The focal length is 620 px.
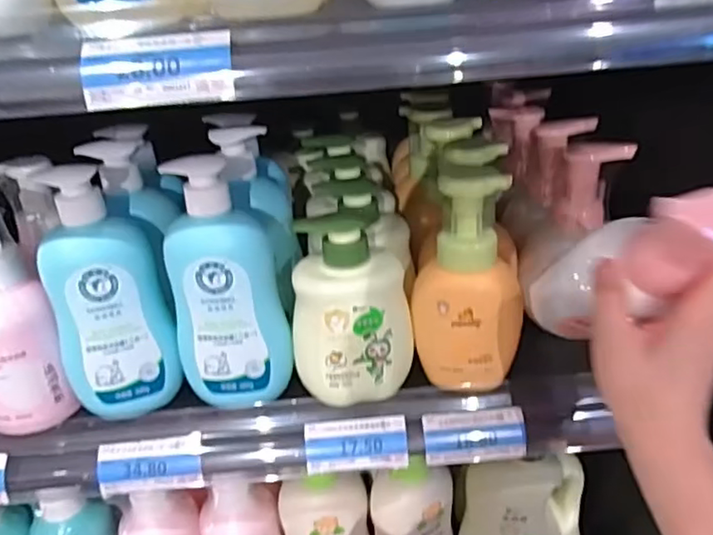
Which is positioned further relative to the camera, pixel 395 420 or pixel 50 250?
pixel 395 420

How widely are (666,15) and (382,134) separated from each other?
423 millimetres

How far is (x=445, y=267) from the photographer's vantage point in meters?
0.47

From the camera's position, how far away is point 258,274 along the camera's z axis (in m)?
0.46

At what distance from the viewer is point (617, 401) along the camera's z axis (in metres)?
0.35

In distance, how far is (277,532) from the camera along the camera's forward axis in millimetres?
623

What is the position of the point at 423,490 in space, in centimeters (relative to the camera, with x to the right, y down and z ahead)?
(6.4, 21.3, 59.2)

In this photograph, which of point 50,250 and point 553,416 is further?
point 553,416

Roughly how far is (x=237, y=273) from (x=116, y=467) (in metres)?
0.18

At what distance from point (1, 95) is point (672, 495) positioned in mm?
431

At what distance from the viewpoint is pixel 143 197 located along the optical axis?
0.50 meters

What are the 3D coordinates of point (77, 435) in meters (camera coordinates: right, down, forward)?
(-0.240, 0.145, 0.533)

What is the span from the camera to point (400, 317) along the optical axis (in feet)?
1.58

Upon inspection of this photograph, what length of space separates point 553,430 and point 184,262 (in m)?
0.37

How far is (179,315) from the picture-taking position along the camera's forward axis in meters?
0.48

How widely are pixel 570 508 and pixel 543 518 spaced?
41mm

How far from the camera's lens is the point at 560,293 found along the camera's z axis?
405 mm

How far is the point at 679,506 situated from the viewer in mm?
327

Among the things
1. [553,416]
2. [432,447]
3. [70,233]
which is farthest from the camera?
[553,416]

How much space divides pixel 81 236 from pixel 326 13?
0.23 m

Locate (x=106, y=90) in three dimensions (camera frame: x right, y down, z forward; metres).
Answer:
(-0.134, -0.095, 0.332)

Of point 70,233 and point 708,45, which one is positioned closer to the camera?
point 708,45

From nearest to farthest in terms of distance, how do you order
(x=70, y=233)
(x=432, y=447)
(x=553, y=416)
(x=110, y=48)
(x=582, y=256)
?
(x=110, y=48)
(x=582, y=256)
(x=70, y=233)
(x=432, y=447)
(x=553, y=416)
